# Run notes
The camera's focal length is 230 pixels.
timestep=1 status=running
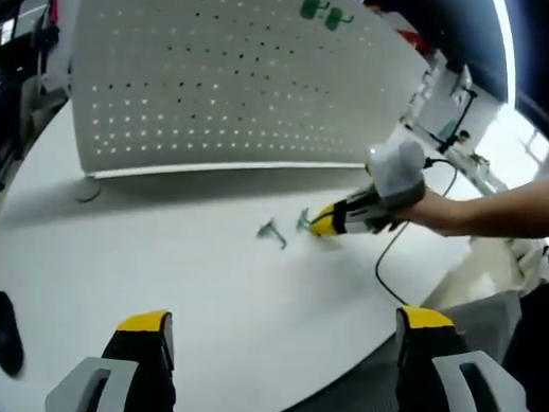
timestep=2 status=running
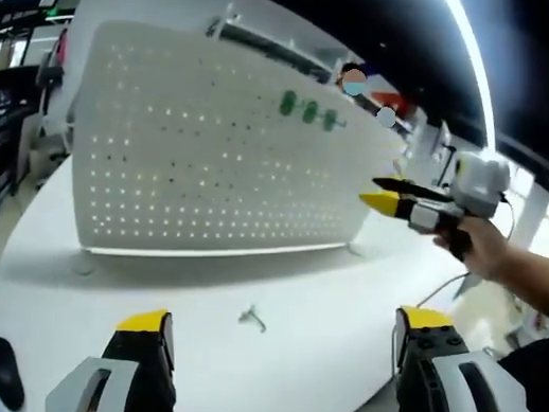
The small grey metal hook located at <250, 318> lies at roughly 32.9 centimetres from the camera.
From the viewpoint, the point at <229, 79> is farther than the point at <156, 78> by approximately 4.9 centimetres.
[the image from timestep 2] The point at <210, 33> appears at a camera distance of 200.3 centimetres.
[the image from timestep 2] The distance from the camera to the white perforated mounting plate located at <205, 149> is 32.5 centimetres.
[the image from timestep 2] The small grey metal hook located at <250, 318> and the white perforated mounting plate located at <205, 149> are 27.4 centimetres apart.
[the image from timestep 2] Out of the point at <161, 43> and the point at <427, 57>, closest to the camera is the point at <161, 43>.
